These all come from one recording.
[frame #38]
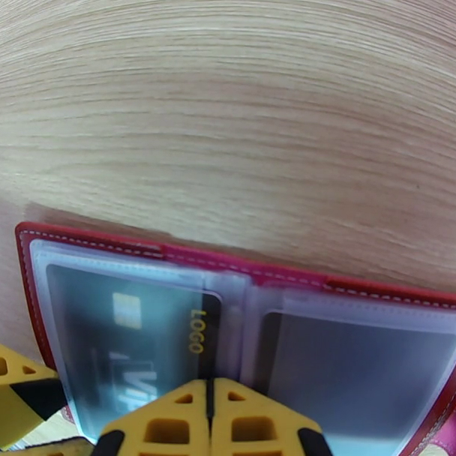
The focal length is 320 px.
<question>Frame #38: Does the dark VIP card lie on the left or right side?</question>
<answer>Left</answer>
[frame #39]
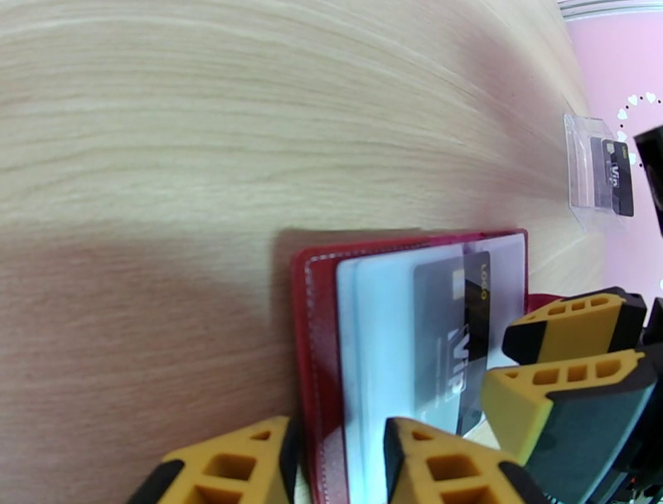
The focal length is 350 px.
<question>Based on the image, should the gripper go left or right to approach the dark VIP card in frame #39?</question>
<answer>Right</answer>
